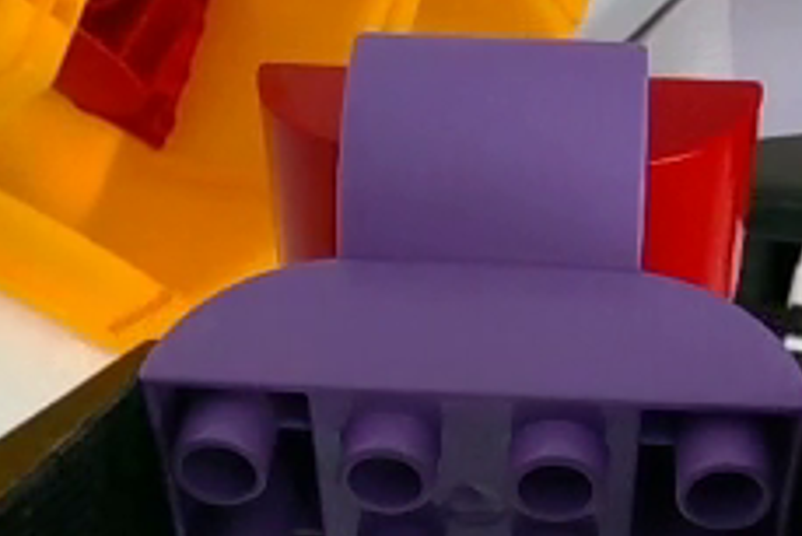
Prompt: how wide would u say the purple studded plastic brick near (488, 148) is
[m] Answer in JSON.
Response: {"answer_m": 0.031}

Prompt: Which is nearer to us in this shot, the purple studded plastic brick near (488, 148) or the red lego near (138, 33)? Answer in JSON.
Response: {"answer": "purple studded plastic brick"}

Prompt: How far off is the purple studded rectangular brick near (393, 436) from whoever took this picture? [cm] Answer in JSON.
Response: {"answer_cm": 12.0}

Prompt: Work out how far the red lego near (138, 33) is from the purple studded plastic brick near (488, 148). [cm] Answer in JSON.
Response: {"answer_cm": 24.5}

